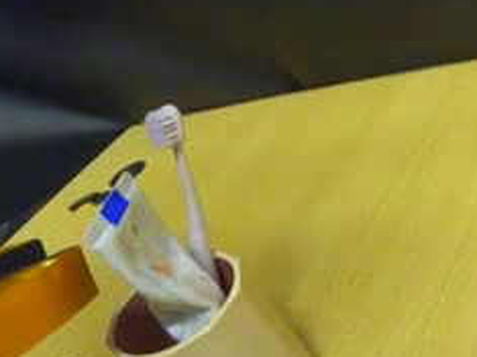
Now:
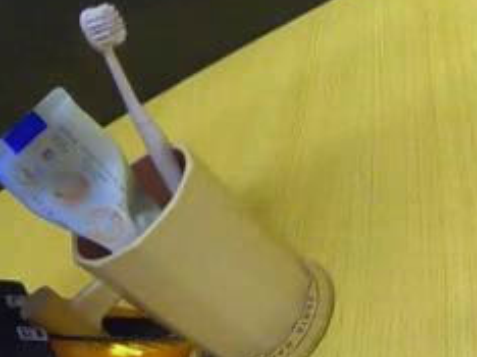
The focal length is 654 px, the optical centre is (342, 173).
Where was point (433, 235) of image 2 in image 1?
out of view
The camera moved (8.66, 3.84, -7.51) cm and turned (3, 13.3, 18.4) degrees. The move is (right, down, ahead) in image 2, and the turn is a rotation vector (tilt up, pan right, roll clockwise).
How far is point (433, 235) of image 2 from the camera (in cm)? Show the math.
In image 1: out of view, so can't triangulate
Estimated depth ~ 30.2 cm
